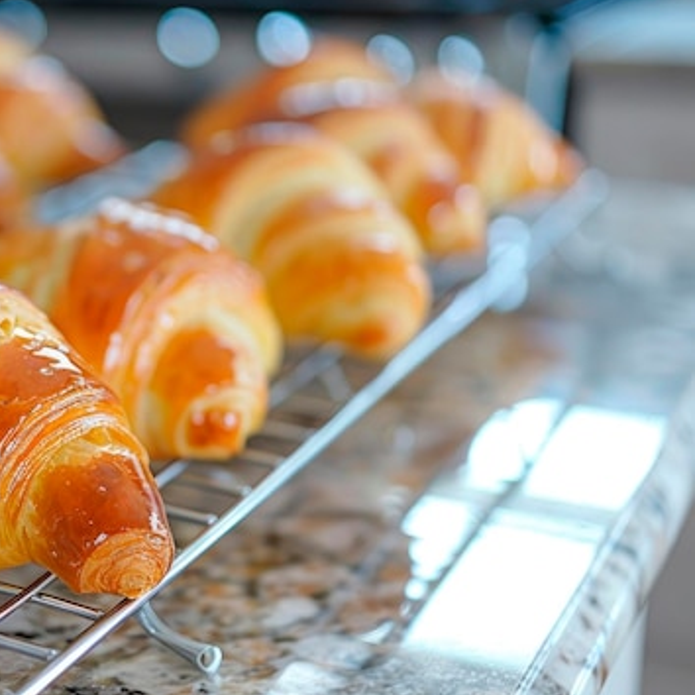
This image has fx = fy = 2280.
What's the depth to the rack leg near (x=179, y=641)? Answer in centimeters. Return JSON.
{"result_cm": 52.8}
